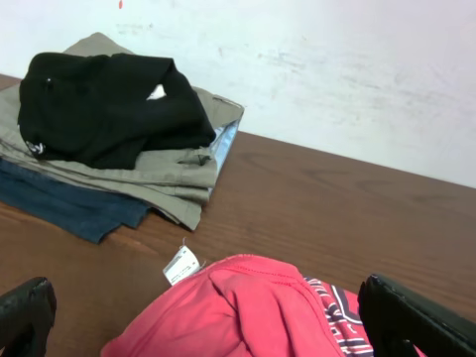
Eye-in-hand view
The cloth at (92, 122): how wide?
Probably around 0.198 m.

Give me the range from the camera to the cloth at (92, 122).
Around 0.329 m.

